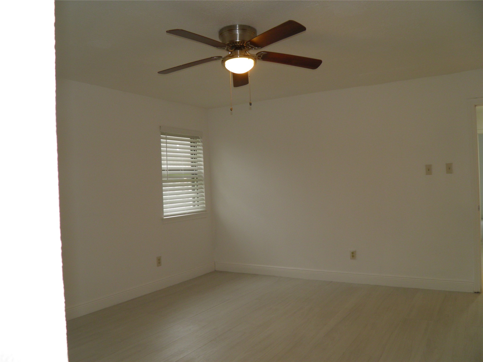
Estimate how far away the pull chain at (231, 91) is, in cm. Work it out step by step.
Edge pixels: (230, 72), (231, 111)
Actual span ~ 29.7 cm
Apparent span = sqrt((231 - 230)**2 + (111 - 72)**2) = 39 px
Focal length ~ 390 px
Distance = focal length * actual span / apparent span = 390 * 29.7 / 39 = 297.0 cm
